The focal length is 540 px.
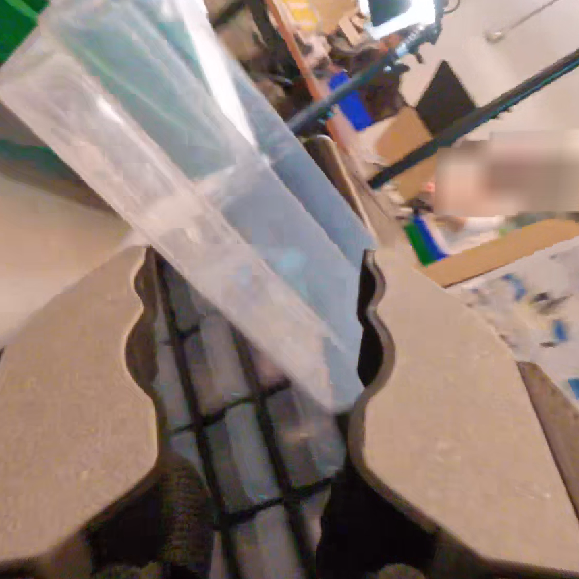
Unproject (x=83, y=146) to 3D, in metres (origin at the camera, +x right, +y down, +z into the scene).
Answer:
(-0.049, -0.033, 0.124)

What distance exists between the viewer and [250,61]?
3191 millimetres

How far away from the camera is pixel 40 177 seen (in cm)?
42.1

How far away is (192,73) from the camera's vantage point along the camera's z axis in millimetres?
122

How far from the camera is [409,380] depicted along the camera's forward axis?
8.9cm

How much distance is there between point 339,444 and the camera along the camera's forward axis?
29.1 cm

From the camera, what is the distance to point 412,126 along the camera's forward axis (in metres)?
2.221

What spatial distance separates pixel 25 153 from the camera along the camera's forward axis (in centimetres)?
42.1

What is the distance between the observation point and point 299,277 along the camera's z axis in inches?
5.81

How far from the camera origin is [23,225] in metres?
0.380
